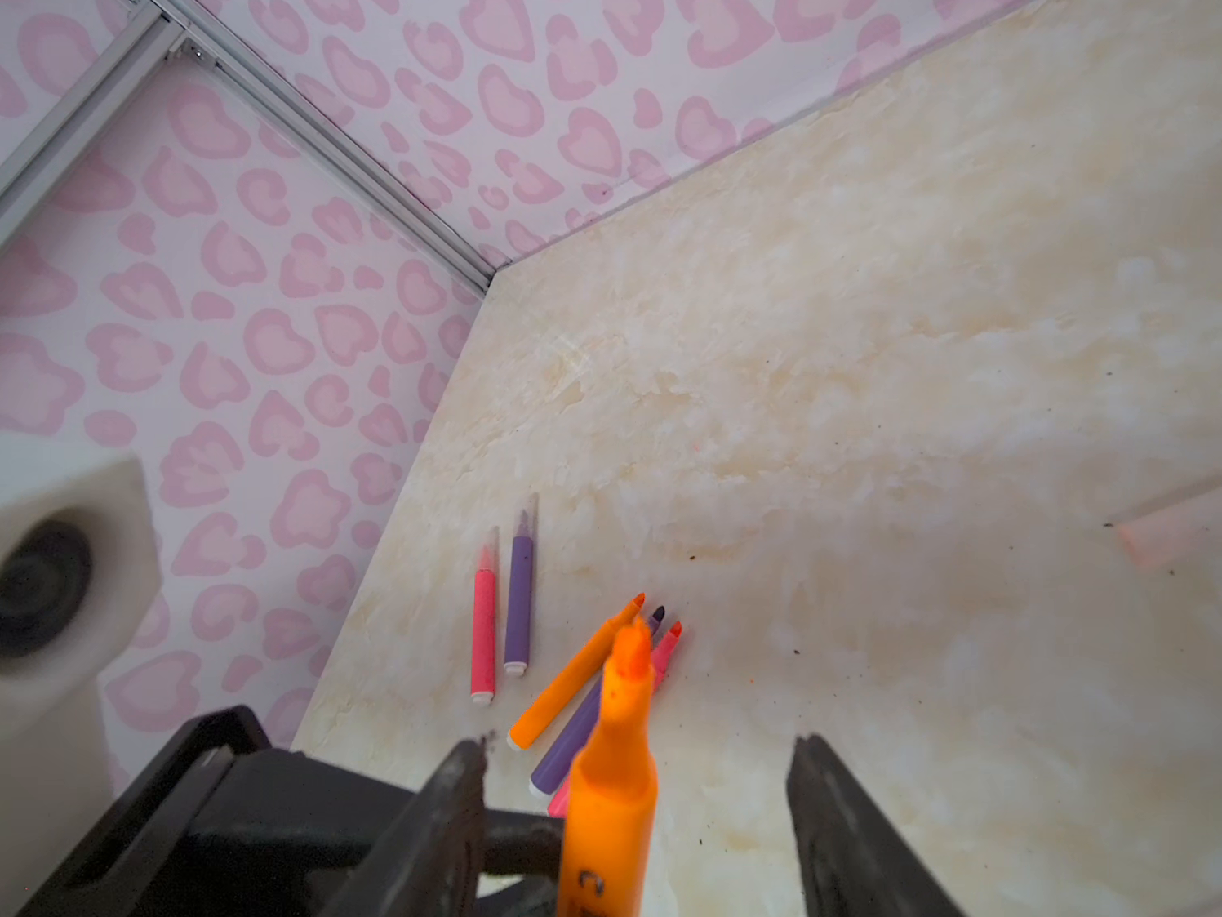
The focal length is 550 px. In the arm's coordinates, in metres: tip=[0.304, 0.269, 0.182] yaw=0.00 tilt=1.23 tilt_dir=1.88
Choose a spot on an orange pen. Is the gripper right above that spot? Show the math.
Orange pen: pixel (614, 782)
Where the gripper would land: (627, 769)
Error right in the picture ≈ 0.002 m
Error up in the picture ≈ -0.002 m
Picture right, in the arm's axes = (cos(yaw), sin(yaw)) = (cos(0.00), sin(0.00)) = (1.000, 0.000)
Picture up, in the arm's axes = (-sin(yaw), cos(yaw)) = (0.000, 1.000)
Move = error right * picture right + error up * picture up = 0.002 * (1.000, 0.000) + (-0.002) * (0.000, 1.000) = (0.002, -0.002) m
New position = tip + move = (0.304, 0.269) + (0.002, -0.002) = (0.306, 0.267) m
Distance to move = sqrt(0.002^2 + (-0.002)^2) = 0.003 m
Lined up (within 0.02 m)? 0.003 < 0.02, so yes
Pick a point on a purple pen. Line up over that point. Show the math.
Purple pen: pixel (521, 585)
Where the gripper would land: (627, 769)
Error right in the picture ≈ -0.236 m
Error up in the picture ≈ 0.157 m
Picture right, in the arm's axes = (cos(yaw), sin(yaw)) = (cos(0.00), sin(0.00)) = (1.000, 0.000)
Picture up, in the arm's axes = (-sin(yaw), cos(yaw)) = (0.000, 1.000)
Move = error right * picture right + error up * picture up = -0.236 * (1.000, 0.000) + 0.157 * (0.000, 1.000) = (-0.236, 0.157) m
New position = tip + move = (0.304, 0.269) + (-0.236, 0.157) = (0.068, 0.426) m
Distance to move = sqrt((-0.236)^2 + 0.157^2) = 0.283 m
Already lined up (within 0.02 m)? 0.283 >= 0.02, so no
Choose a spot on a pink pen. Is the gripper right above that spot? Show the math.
Pink pen: pixel (483, 660)
Where the gripper would land: (627, 769)
Error right in the picture ≈ -0.269 m
Error up in the picture ≈ 0.113 m
Picture right, in the arm's axes = (cos(yaw), sin(yaw)) = (cos(0.00), sin(0.00)) = (1.000, 0.000)
Picture up, in the arm's axes = (-sin(yaw), cos(yaw)) = (0.000, 1.000)
Move = error right * picture right + error up * picture up = -0.269 * (1.000, 0.000) + 0.113 * (0.000, 1.000) = (-0.269, 0.113) m
New position = tip + move = (0.304, 0.269) + (-0.269, 0.113) = (0.035, 0.382) m
Distance to move = sqrt((-0.269)^2 + 0.113^2) = 0.292 m
Lined up (within 0.02 m)? 0.292 >= 0.02, so no
